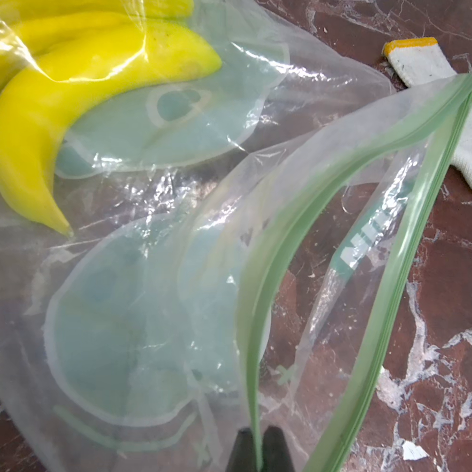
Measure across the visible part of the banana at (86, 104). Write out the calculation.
Physical size ≈ 12.6 cm
Edge pixels: (4, 197), (162, 20)
Apparent size = √((162 − 4)² + (197 − 20)²) = 237 px
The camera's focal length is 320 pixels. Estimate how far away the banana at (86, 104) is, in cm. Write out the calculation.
Depth = focal length × physical size / apparent size = 320 × 12.6 / 237 = 17.0 cm
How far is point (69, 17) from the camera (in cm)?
16.5
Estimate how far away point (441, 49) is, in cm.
32.9
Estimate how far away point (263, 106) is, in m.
0.227
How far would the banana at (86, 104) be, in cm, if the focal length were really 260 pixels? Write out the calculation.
Depth = focal length × physical size / apparent size = 260 × 12.6 / 237 = 13.8 cm
